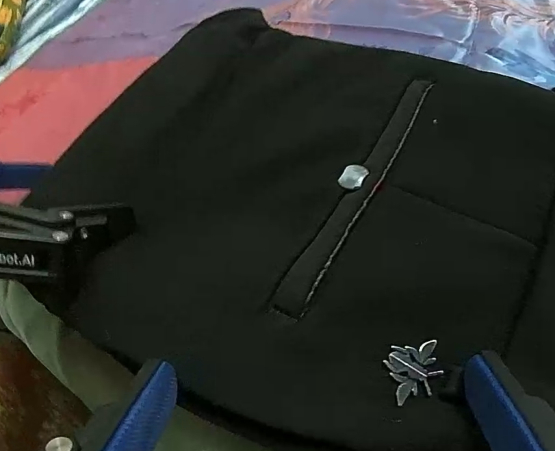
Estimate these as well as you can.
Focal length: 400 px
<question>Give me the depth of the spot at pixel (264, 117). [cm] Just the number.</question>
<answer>19.8</answer>
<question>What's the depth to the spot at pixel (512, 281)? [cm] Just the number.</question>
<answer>11.8</answer>
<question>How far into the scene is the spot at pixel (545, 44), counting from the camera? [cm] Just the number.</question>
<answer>26.6</answer>
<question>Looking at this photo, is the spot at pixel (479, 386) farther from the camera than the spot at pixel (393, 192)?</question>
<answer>no</answer>
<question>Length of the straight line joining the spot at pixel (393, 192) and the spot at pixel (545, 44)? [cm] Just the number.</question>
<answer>26.5</answer>
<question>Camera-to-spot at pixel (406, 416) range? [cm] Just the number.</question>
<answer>10.4</answer>
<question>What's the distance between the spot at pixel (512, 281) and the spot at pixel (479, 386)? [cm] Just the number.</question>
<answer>4.4</answer>
